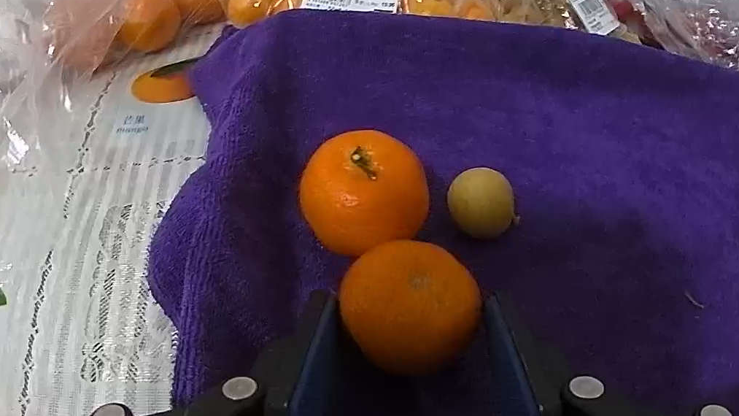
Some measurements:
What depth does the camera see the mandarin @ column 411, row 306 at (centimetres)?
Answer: 10.2 cm
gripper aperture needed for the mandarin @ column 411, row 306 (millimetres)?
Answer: 33 mm
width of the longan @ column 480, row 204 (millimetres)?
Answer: 23 mm
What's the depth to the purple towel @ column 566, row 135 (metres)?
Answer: 0.211 m
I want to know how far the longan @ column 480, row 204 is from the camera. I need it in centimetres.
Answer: 15.1 cm
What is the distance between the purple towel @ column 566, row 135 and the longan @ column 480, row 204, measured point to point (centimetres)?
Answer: 8.6 cm
